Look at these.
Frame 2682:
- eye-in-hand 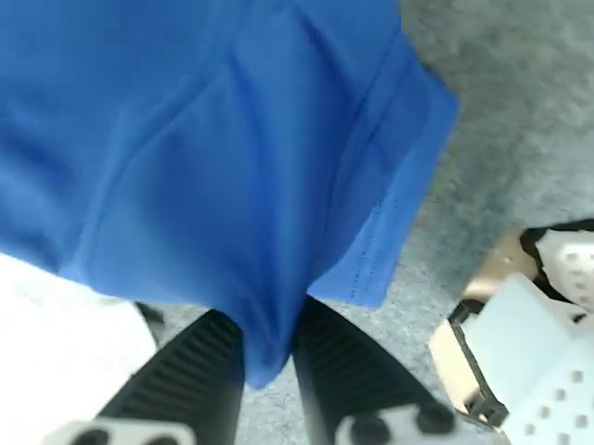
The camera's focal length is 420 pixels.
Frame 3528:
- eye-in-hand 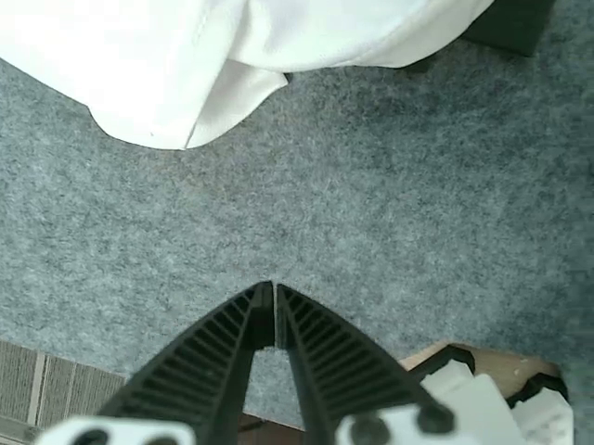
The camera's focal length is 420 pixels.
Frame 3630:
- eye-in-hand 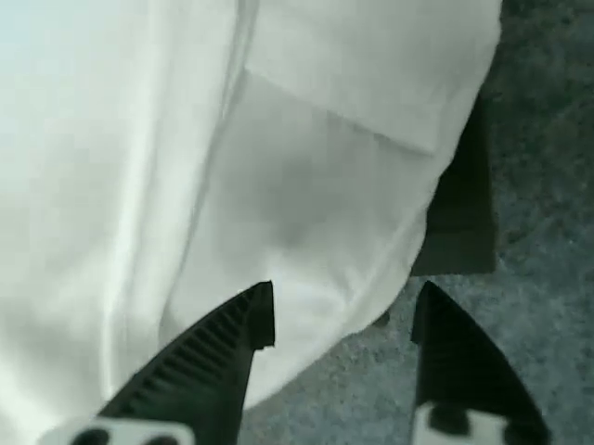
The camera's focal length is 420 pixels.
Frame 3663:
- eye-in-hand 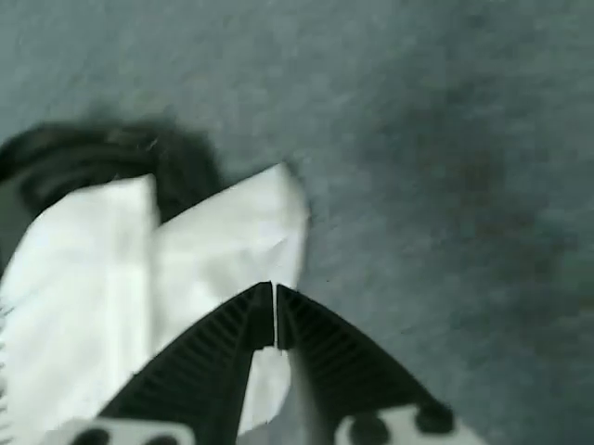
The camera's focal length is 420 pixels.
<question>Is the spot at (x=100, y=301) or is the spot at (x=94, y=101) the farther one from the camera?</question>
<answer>spot at (x=94, y=101)</answer>
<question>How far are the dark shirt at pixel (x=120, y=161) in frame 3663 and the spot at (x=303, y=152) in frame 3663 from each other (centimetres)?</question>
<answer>11.4</answer>
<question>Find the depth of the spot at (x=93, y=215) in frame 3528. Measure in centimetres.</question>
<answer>22.0</answer>
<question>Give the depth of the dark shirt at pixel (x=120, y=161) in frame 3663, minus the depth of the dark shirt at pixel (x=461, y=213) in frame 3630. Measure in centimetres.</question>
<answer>10.9</answer>
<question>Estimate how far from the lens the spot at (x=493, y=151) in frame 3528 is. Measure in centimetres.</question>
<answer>19.7</answer>
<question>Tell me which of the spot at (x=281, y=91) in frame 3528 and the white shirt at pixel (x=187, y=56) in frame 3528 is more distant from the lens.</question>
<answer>spot at (x=281, y=91) in frame 3528</answer>
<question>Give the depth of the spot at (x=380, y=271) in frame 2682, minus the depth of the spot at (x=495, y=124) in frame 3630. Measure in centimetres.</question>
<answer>3.2</answer>
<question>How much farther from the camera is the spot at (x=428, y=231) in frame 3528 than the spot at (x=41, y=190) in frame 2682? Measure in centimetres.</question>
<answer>5.3</answer>
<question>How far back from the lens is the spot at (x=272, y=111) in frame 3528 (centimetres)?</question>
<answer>19.7</answer>
